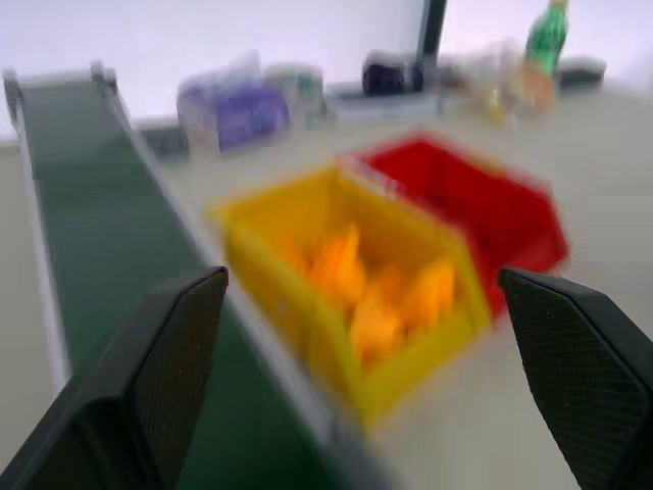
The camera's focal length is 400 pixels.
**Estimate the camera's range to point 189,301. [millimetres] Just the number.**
77

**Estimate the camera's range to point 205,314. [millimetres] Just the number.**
86

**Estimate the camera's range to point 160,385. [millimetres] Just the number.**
64

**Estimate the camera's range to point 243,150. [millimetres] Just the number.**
545

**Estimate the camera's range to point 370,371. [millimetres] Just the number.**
220

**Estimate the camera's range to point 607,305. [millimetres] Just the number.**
73

